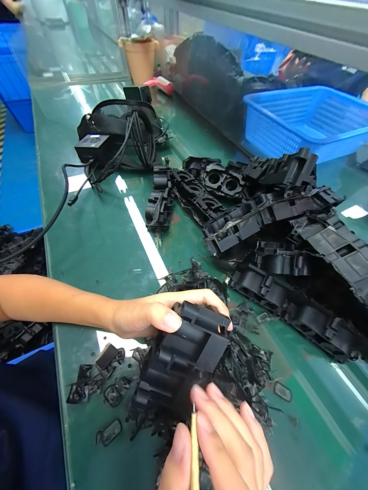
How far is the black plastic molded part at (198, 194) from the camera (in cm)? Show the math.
Edges: (171, 171), (216, 217)
True span: about 15.3 cm
Apparent span = sqrt((216 - 171)^2 + (217 - 171)^2) = 64 px
Focal length: about 170 px
Distance from the camera = focal length * true span / apparent span = 170 * 15.3 / 64 = 40.6 cm
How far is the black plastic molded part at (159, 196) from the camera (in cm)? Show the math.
Edges: (168, 159), (153, 233)
True span: about 17.9 cm
Apparent span = sqrt((168 - 153)^2 + (233 - 159)^2) = 76 px
Distance from the camera = focal length * true span / apparent span = 170 * 17.9 / 76 = 40.0 cm
